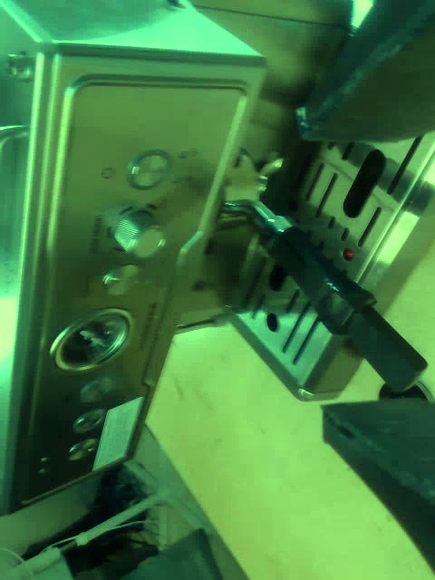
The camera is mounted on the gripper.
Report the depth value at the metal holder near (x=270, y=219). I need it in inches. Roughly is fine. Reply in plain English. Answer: Relative to the camera, the metal holder near (x=270, y=219) sits at a depth of 14 inches.
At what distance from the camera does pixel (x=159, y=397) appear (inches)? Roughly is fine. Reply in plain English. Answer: The picture puts pixel (x=159, y=397) at a depth of 33 inches.
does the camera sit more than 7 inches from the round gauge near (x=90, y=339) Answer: Yes
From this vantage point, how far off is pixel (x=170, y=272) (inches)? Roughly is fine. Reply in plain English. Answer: In this image, the depth of pixel (x=170, y=272) is roughly 12 inches.
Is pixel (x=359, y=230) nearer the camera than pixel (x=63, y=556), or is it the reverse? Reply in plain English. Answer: Measured from the camera, the closer of pixel (x=359, y=230) and pixel (x=63, y=556) is pixel (x=359, y=230).
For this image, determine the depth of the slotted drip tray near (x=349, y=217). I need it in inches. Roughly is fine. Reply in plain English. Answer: The camera sees the slotted drip tray near (x=349, y=217) at a depth of 17 inches.
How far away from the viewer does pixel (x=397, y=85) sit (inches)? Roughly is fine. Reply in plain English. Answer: From where the picture was taken, pixel (x=397, y=85) is about 4 inches away.
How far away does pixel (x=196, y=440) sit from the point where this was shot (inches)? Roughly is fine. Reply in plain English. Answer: Pixel (x=196, y=440) appears at a camera distance of 31 inches.
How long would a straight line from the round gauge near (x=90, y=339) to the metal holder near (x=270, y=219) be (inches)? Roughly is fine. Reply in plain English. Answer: The straight-line distance between the round gauge near (x=90, y=339) and the metal holder near (x=270, y=219) is 5 inches.
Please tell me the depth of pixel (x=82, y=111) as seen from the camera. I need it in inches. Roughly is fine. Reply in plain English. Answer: From where the picture was taken, pixel (x=82, y=111) is about 8 inches away.
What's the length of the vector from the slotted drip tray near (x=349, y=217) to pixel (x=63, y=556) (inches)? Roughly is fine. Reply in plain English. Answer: A string stretched from the slotted drip tray near (x=349, y=217) to pixel (x=63, y=556) would measure 90 inches.
